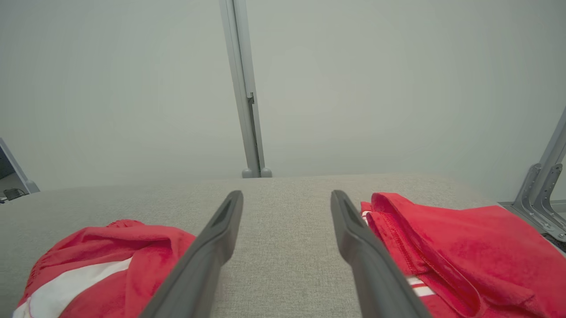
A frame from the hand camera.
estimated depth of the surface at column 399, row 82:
63.2 cm
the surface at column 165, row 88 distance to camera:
69.4 cm
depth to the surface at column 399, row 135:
70.7 cm
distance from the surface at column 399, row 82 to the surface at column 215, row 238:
73.3 cm
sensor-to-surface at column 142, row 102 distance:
72.0 cm
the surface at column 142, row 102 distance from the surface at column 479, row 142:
112.2 cm
